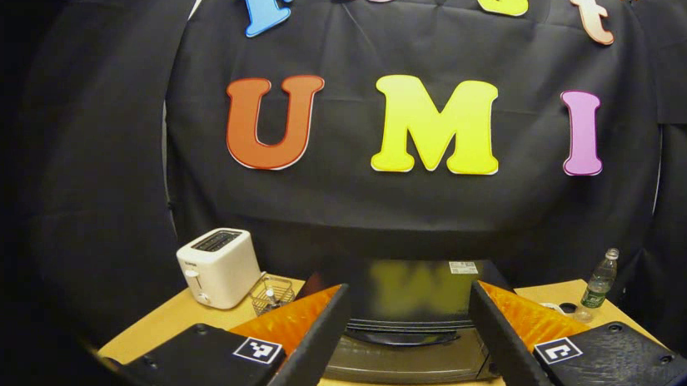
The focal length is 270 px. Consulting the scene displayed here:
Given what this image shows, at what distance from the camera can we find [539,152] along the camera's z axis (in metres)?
0.521

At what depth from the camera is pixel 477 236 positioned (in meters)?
0.580

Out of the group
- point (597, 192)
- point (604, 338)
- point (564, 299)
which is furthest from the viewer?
point (597, 192)

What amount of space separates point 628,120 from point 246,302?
1.189m

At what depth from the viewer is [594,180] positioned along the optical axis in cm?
48.7

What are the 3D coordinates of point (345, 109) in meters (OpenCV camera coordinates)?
(-0.001, -0.225, 0.610)

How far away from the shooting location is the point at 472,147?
22.14 inches

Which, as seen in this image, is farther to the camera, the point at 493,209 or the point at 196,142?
the point at 196,142

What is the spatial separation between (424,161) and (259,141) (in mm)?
420

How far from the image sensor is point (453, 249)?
59.6 cm

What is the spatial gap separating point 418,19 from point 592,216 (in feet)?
2.663

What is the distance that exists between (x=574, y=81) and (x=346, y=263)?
789mm

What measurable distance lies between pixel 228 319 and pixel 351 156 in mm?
507

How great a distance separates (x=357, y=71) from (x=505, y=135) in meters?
0.409

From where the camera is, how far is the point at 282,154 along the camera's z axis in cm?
64.9

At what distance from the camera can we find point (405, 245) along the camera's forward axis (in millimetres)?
618

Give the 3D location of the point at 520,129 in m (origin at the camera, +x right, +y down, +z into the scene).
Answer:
(0.427, -0.178, 0.530)

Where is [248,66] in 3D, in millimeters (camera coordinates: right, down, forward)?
(-296, -390, 646)

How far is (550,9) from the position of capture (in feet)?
1.399

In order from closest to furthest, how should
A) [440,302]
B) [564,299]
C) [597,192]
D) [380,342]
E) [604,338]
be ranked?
[604,338], [380,342], [440,302], [564,299], [597,192]

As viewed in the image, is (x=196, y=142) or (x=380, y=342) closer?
(x=380, y=342)

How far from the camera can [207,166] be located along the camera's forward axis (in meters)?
0.701

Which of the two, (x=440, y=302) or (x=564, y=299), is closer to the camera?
(x=440, y=302)
